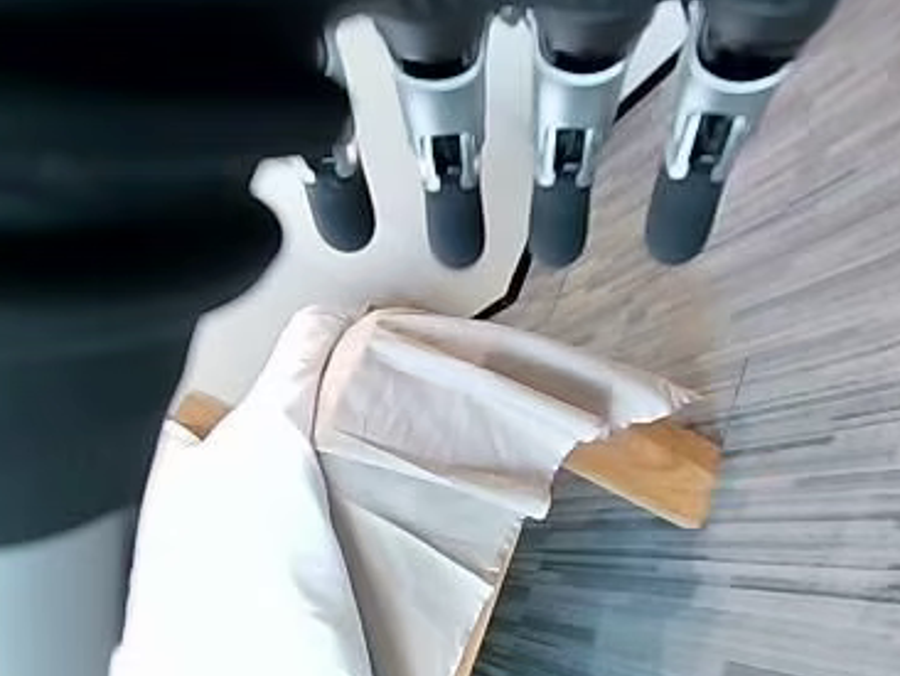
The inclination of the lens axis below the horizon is 16°.
